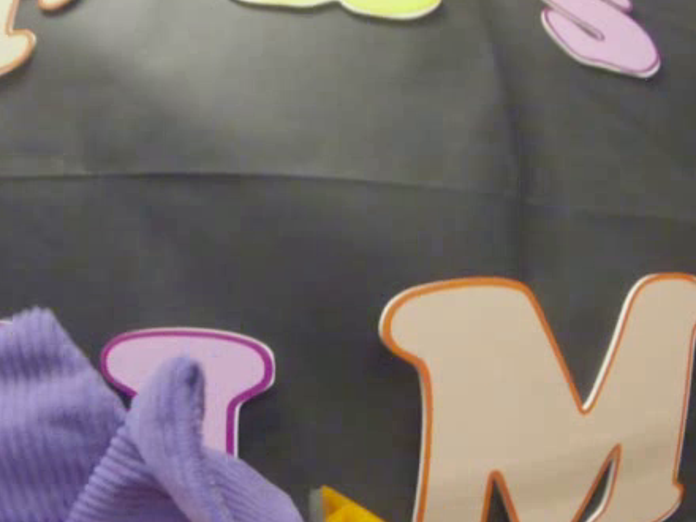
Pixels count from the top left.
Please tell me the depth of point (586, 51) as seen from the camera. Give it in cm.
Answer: Looks like 51.6 cm.
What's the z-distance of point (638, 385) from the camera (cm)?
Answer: It's 38.5 cm away.
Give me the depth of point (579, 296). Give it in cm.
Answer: Maybe 39.6 cm.
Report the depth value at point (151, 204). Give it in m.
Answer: Its depth is about 0.357 m.
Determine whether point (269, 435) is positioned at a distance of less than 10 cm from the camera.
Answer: No.
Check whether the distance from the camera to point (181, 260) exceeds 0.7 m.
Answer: No.
